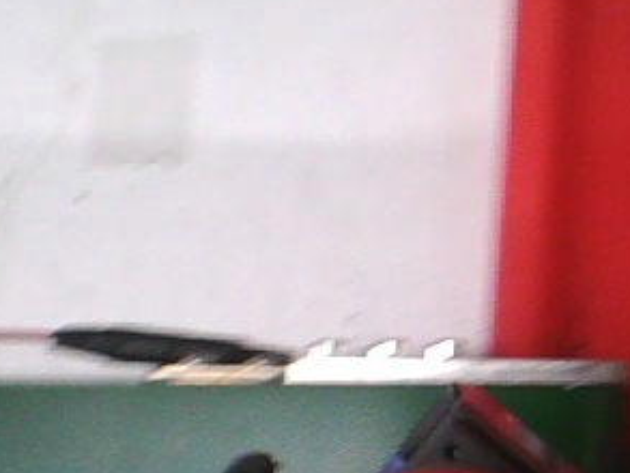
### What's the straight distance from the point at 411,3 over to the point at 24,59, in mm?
about 122 mm

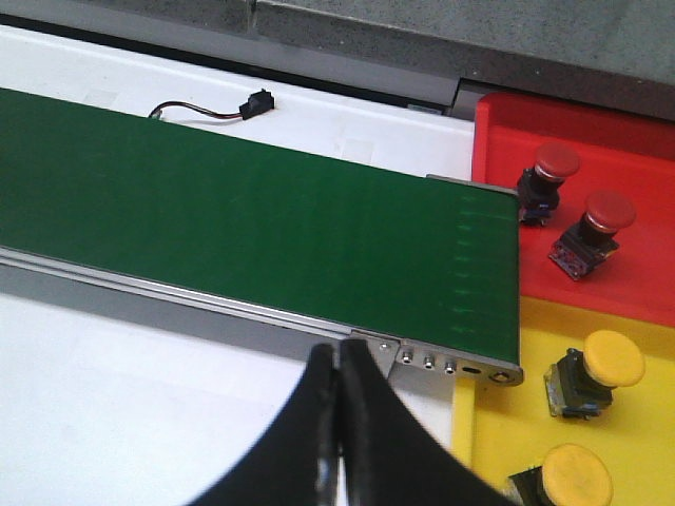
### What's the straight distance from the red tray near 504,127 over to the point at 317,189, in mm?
about 269 mm

